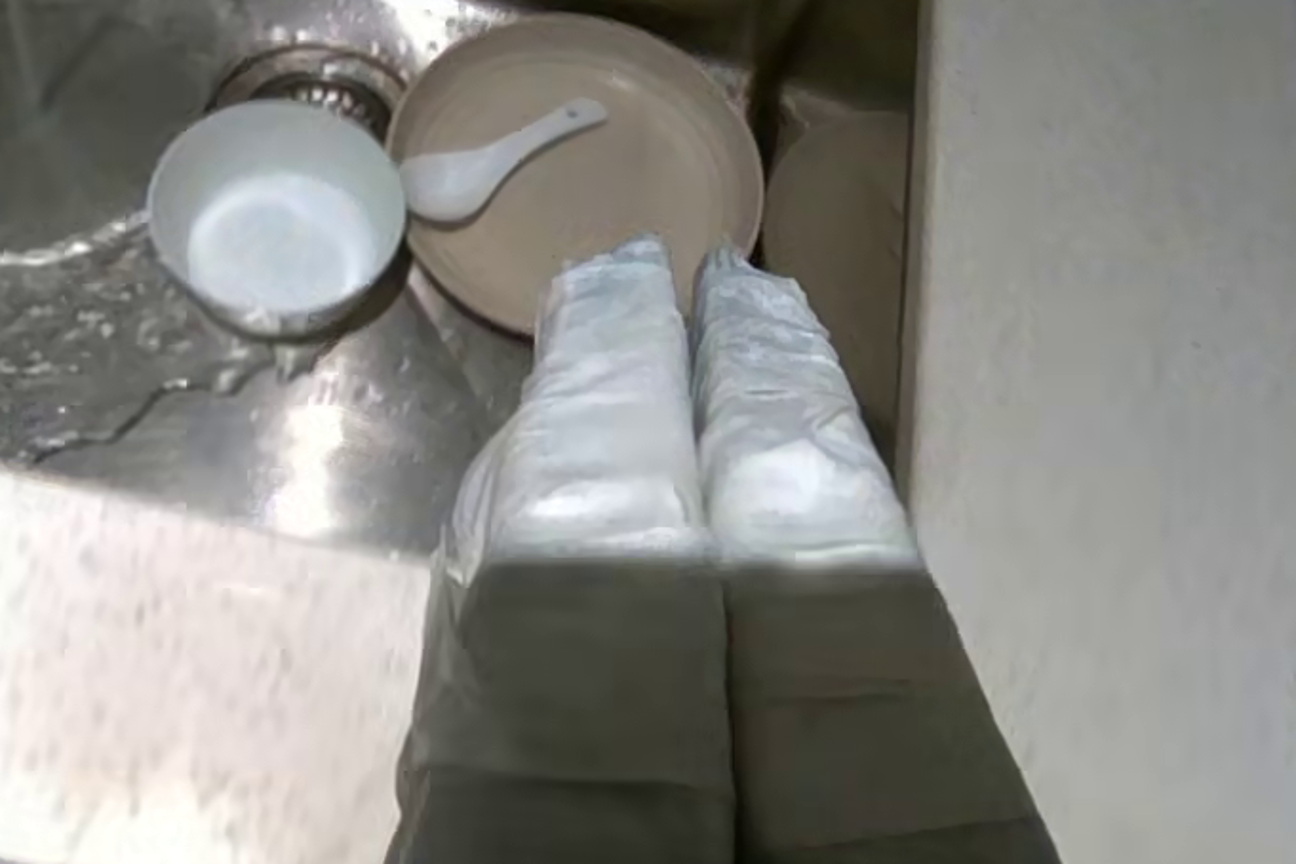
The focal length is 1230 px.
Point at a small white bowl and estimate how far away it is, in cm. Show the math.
Location: (276, 214)
Edges: (191, 125), (365, 298)
Size in the image = sqrt((365 - 191)**2 + (298 - 125)**2) = 245 px
Real size ~ 12.5 cm
Distance from the camera = focal length * real size / size in the image = 1230 * 12.5 / 245 = 62.8 cm
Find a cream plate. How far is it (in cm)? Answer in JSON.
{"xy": [648, 174], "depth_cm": 67.9}
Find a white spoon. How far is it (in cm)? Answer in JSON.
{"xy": [493, 162], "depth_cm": 66.4}
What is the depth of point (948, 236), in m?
0.428
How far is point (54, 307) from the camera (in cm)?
60.8
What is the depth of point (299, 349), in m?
0.618
